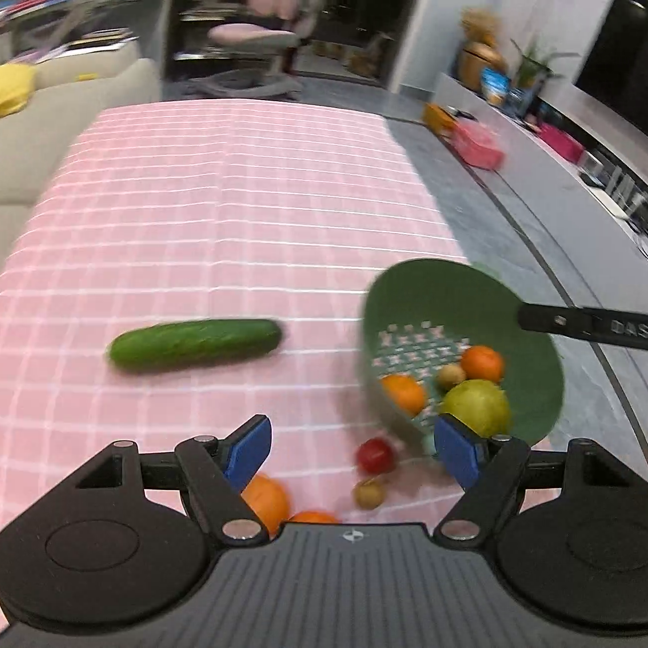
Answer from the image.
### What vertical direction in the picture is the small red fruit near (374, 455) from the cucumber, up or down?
down

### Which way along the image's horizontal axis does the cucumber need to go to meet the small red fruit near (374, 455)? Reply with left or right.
right

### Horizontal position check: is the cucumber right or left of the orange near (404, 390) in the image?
left

